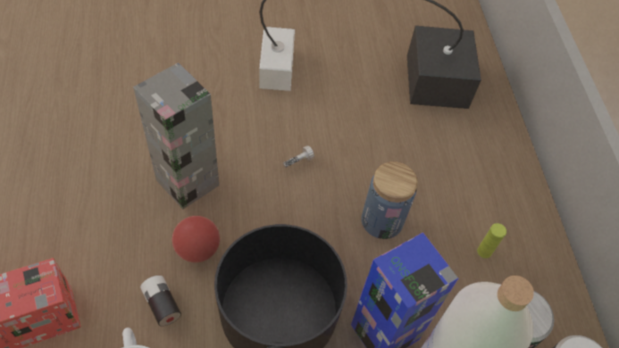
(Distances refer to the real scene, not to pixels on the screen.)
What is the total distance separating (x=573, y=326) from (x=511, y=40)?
547 mm

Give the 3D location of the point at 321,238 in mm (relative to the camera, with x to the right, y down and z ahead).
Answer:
(16, 87, 838)

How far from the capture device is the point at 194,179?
3.025 feet

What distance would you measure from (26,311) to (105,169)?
0.945 ft

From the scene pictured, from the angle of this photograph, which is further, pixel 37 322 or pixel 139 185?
pixel 139 185

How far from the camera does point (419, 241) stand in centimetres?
71.9

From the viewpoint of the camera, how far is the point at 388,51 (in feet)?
3.878

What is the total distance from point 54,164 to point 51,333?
0.283 meters

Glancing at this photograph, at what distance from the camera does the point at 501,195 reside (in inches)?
39.90

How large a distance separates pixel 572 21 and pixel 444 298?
2112 millimetres

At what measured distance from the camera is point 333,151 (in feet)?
3.414

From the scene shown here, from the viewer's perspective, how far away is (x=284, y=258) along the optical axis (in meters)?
0.919

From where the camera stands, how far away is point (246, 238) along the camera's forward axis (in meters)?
0.840

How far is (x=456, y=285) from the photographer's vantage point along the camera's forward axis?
0.916m

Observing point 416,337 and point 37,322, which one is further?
point 416,337

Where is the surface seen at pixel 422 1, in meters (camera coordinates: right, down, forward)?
(0.229, -0.350, 1.269)
